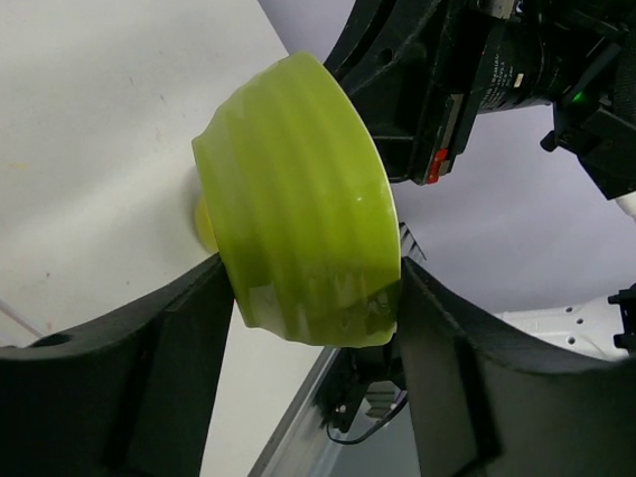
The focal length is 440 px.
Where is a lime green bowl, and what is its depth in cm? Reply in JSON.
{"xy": [300, 199], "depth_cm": 11.9}
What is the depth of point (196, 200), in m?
0.49
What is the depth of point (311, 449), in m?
0.52
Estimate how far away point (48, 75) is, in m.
0.40
